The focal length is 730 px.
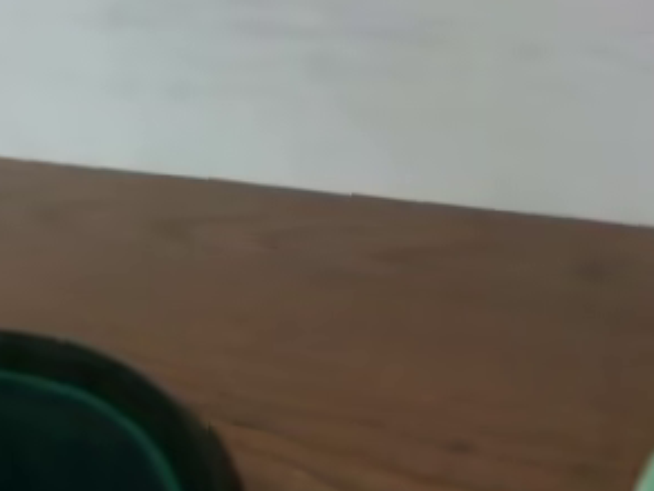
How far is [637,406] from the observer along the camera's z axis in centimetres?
38.2

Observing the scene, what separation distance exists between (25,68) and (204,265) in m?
0.32

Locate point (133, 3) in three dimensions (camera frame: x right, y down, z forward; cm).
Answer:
(-16.7, -20.9, 64.6)

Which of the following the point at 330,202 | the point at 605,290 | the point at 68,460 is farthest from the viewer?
the point at 330,202

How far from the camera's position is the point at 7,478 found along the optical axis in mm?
337

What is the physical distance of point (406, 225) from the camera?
596 mm

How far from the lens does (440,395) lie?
1.293 ft

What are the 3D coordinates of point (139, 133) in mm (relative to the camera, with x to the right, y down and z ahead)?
(-176, -105, 699)

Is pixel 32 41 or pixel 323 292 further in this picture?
pixel 32 41

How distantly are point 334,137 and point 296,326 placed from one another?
0.23 metres

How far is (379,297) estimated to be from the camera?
19.38 inches

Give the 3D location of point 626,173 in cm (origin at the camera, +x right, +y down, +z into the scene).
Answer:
(23.8, -5.7, 57.4)

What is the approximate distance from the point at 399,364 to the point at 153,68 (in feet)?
1.27

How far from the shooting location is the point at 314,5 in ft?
1.96

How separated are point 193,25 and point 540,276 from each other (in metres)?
0.36

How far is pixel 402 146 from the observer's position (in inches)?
24.53

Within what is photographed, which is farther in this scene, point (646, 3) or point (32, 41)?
point (32, 41)

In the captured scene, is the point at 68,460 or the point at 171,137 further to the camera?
the point at 171,137

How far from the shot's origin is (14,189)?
68.6 centimetres

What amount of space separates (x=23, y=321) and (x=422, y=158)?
0.34m

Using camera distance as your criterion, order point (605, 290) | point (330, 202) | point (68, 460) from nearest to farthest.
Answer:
point (68, 460)
point (605, 290)
point (330, 202)

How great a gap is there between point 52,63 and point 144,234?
0.22 m

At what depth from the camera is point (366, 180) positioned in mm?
645
